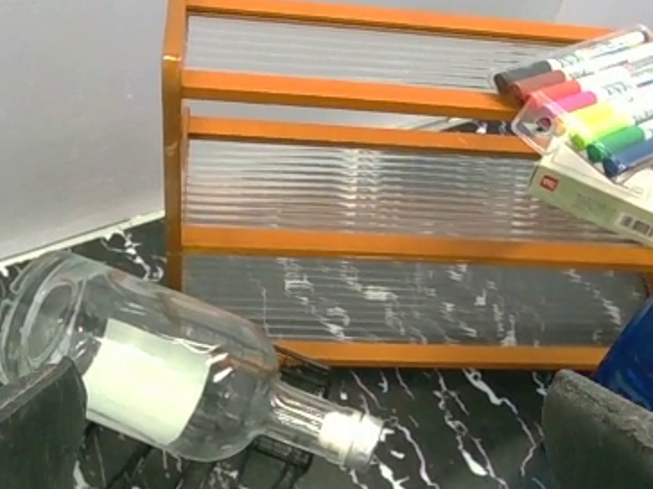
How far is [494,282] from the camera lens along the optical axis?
0.777 metres

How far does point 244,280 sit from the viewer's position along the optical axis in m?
0.733

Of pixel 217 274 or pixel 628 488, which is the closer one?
pixel 628 488

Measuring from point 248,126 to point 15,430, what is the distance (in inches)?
21.17

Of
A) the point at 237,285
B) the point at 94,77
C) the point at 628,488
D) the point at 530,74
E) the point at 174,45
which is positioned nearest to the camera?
the point at 628,488

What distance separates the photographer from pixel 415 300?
2.452 feet

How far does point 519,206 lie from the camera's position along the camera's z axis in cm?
62.4

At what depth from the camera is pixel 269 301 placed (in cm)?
71.9

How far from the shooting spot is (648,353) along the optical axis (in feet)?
1.722

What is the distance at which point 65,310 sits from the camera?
1.527ft

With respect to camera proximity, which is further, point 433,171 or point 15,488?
point 433,171

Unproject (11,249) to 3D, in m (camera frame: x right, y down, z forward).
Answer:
(-0.294, 0.006, 0.721)

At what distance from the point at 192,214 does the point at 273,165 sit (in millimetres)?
86

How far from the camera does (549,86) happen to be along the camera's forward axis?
469 mm

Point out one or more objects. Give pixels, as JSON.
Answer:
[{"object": "clear bottle", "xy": [167, 371]}]

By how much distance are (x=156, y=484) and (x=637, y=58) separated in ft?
1.494

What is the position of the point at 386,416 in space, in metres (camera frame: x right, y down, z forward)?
(0.051, 0.147, 0.654)

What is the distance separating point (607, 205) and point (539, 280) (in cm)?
19.5
